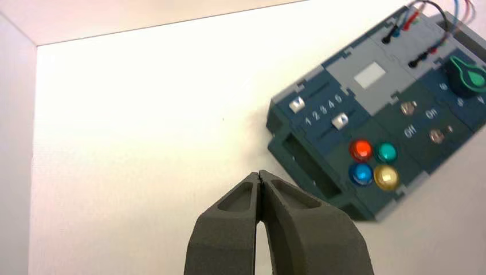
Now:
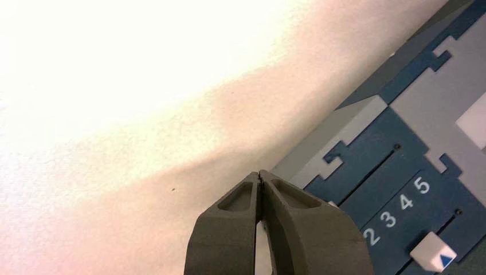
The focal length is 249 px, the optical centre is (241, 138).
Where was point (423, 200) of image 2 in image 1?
[339, 105]
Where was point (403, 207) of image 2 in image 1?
[330, 105]
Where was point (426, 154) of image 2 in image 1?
[340, 87]
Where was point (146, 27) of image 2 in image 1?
[217, 45]
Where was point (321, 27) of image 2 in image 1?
[305, 52]
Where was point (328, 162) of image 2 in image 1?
[298, 86]
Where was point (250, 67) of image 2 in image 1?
[267, 67]
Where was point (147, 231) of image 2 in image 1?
[205, 139]
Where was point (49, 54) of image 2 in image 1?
[168, 53]
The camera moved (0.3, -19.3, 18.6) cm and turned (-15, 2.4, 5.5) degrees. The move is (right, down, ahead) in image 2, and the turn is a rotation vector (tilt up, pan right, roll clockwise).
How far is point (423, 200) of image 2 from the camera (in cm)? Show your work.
Same point in image 1: (339, 105)
Lens distortion: small
With the camera's turn undone = (339, 105) rotated by (15, -2.4, -5.5) degrees = (327, 26)
Parallax in y = 26 - 200 = -174 px
Pixels from centre = 26 - 138 = -112 px
Depth = (focal length * move down - pixels from centre * move ahead) / parallax = (249 * (-19.3) - (-112) * 18.6) / (-174) = (-4805.7 - (-2083.2)) / (-174) = -2722.5 / (-174) = 15.6 cm
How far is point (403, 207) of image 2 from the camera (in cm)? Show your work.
Same point in image 1: (330, 105)
Lens distortion: small
With the camera's turn undone = (330, 105) rotated by (15, -2.4, -5.5) degrees = (318, 27)
Parallax in y = 27 - 207 = -180 px
Pixels from centre = 27 - 138 = -111 px
Depth = (focal length * move down - pixels from centre * move ahead) / parallax = (249 * (-19.3) - (-111) * 18.6) / (-180) = (-4805.7 - (-2064.6)) / (-180) = -2741.1 / (-180) = 15.2 cm
